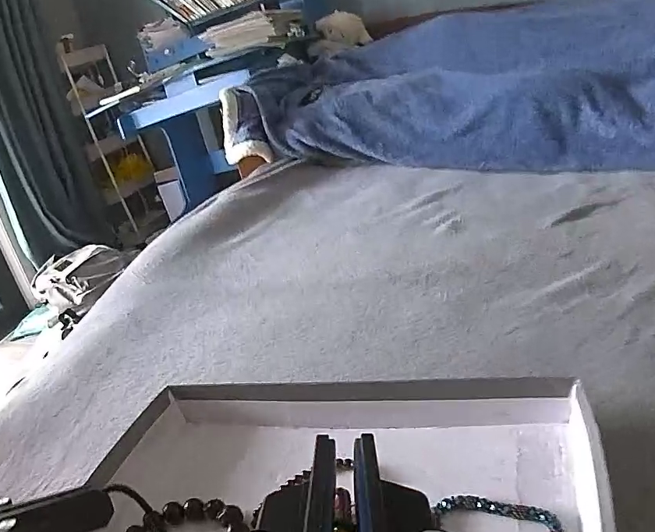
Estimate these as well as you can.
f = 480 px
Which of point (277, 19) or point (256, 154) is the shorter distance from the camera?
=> Point (256, 154) sits closer.
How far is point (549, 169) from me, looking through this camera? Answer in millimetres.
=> 783 mm, roughly.
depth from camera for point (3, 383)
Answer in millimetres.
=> Maybe 1341 mm.
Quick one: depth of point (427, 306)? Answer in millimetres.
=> Roughly 434 mm.
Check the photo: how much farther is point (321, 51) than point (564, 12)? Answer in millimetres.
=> Around 662 mm deeper.
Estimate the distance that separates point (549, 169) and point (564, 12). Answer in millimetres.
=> Just about 482 mm.
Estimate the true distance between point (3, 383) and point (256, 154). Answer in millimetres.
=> That's roughly 1175 mm.
